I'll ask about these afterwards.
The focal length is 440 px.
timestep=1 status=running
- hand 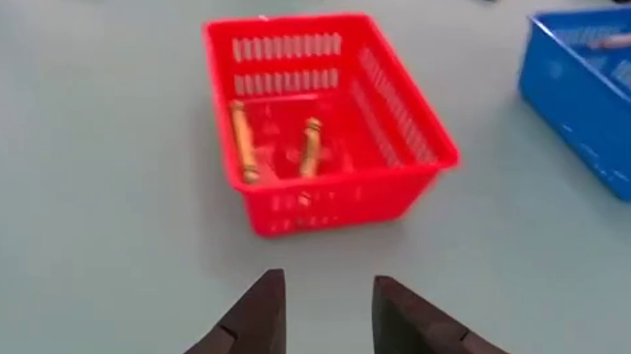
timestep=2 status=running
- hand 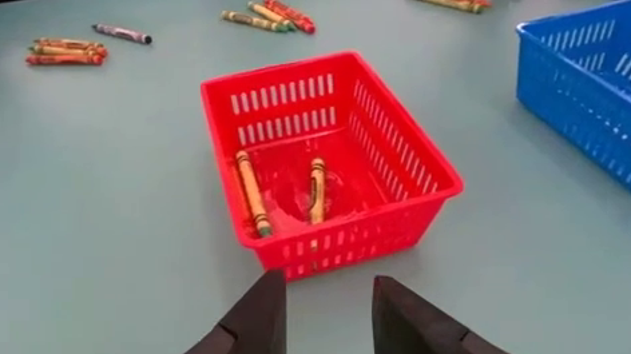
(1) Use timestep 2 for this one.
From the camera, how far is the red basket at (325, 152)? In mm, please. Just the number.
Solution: 322
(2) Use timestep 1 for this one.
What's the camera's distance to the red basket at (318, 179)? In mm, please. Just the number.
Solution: 199
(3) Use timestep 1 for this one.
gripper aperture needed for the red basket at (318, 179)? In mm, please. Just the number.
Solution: 114
